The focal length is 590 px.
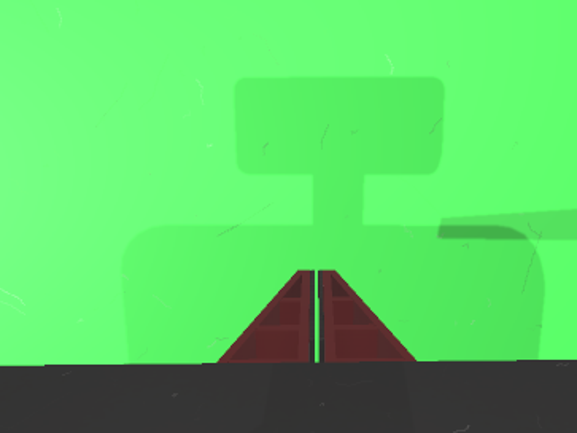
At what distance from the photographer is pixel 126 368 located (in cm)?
6.7

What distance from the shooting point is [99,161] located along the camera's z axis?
0.606 ft

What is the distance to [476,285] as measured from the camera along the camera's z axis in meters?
0.181

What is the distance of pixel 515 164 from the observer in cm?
17.2

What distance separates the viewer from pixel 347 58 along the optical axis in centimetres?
17.1

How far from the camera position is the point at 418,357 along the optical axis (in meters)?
0.189

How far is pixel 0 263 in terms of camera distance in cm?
19.5

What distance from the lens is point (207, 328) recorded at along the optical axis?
0.635 ft

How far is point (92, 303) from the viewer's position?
0.195m
